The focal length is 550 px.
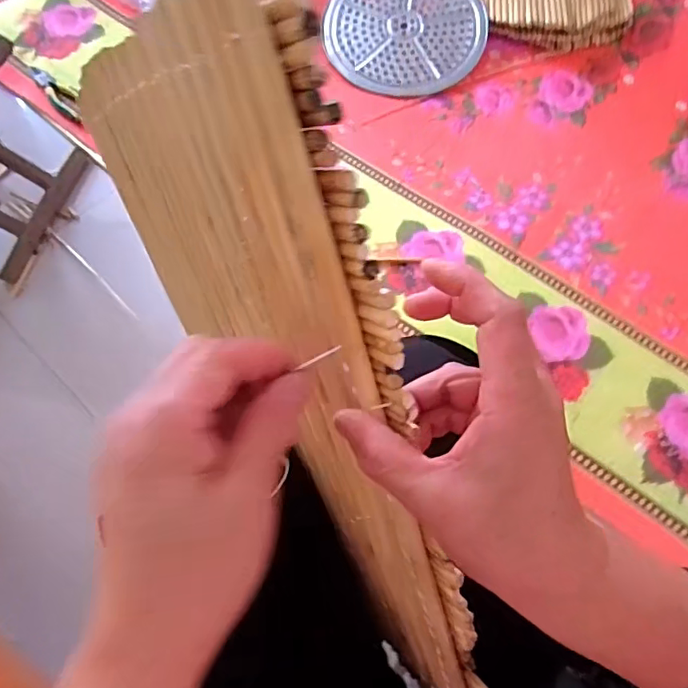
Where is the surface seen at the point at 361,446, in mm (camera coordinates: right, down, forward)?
(8, 43, 230)

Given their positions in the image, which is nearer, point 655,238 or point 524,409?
point 524,409

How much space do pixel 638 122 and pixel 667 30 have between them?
0.265 metres

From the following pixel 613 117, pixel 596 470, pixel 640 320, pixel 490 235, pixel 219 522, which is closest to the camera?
pixel 219 522

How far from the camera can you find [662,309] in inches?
32.66

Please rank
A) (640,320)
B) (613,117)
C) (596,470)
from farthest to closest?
(613,117) → (640,320) → (596,470)

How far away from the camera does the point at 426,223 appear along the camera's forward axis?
919mm

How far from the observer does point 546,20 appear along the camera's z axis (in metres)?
1.035

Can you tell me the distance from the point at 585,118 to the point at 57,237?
38.00 inches

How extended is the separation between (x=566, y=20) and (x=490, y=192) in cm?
41.5

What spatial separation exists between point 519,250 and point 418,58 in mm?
460

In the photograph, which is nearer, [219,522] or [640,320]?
[219,522]

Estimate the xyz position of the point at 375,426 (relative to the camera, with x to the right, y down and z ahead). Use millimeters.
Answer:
(14, 34, 230)

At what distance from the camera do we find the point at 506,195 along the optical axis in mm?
932

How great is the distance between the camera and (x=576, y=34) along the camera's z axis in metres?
1.045

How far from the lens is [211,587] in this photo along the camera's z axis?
192 millimetres

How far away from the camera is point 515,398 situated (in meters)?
0.209

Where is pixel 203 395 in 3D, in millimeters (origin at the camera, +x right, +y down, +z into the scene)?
(-50, 18, 199)

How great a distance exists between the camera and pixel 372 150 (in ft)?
3.238

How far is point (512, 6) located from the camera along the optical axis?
3.512 ft

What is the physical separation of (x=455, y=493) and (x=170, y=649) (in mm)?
114

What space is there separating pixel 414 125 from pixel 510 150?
18.4cm

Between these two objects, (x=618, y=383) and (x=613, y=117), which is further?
(x=613, y=117)
